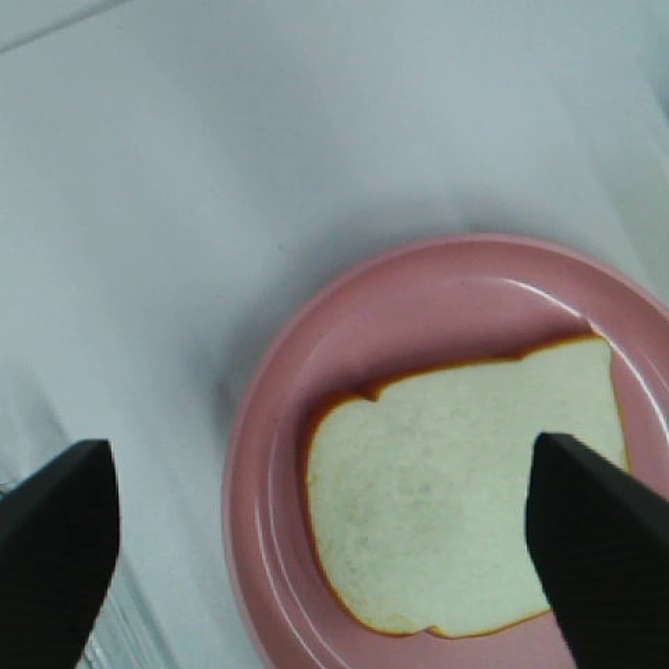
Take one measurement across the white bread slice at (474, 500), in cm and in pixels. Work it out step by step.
Actual size ≈ 10.0 cm
Edge pixels: (445, 369), (502, 626)
Apparent size = √((502 − 445)² + (626 − 369)²) = 263 px
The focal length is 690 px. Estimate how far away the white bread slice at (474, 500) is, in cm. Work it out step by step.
Distance = focal length × actual size / apparent size = 690 × 10.0 / 263 = 26.2 cm
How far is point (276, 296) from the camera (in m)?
0.29
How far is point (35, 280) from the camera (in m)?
0.28
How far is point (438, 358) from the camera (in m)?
0.29
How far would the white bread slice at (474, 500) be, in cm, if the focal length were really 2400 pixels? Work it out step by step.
Distance = focal length × actual size / apparent size = 2400 × 10.0 / 263 = 91.3 cm
